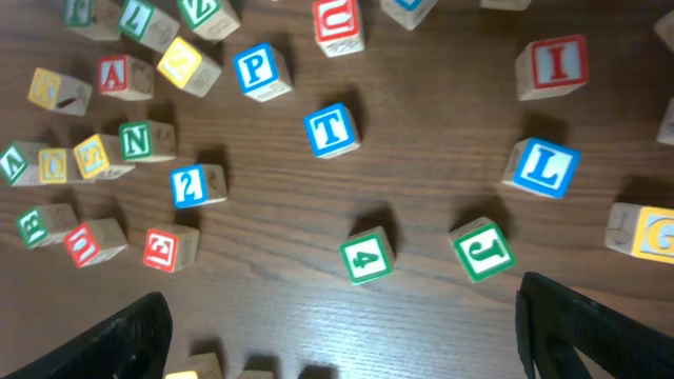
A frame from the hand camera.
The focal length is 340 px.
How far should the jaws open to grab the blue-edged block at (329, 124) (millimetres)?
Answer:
32 millimetres
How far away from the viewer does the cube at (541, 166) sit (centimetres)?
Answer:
20.7 centimetres
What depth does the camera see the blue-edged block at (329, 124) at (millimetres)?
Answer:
238 millimetres
